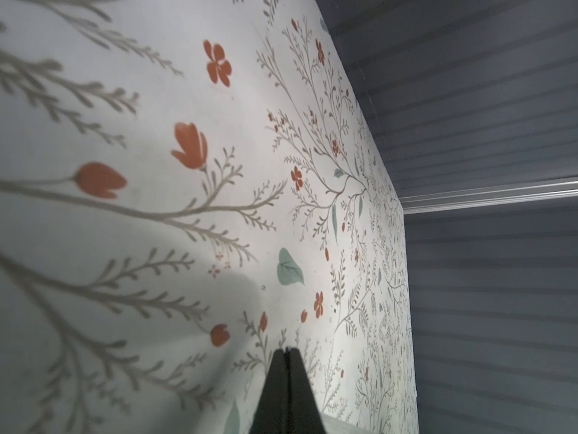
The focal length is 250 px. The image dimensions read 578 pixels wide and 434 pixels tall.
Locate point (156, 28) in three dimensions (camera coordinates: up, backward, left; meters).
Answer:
(0.057, -0.080, 0.043)

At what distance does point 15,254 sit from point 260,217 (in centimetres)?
8.3

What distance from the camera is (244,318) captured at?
10.4cm

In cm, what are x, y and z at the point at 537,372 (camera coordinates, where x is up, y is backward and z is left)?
(-32.5, -56.4, -55.7)

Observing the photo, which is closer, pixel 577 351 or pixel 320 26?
pixel 320 26

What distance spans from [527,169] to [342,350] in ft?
2.123

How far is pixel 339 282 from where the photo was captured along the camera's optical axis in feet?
0.687

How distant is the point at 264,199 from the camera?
12.6cm

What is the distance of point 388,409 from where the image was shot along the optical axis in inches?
13.20

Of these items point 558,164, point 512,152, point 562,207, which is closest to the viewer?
point 512,152

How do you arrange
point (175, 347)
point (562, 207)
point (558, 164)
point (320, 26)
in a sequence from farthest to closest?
point (562, 207), point (558, 164), point (320, 26), point (175, 347)

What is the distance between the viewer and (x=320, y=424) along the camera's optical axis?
6.0cm

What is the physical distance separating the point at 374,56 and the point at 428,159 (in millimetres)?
312

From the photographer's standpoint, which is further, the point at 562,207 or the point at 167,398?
the point at 562,207

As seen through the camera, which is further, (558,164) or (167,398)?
(558,164)

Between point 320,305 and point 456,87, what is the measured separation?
37.2 centimetres

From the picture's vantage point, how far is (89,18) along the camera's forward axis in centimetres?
6.4

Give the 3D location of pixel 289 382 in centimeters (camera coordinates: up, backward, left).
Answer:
(-4.6, -7.4, 0.0)

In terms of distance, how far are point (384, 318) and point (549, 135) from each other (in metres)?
0.438

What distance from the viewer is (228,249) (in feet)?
0.328

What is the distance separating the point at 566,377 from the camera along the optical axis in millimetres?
541

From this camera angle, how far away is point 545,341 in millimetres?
570

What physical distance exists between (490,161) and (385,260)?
360mm
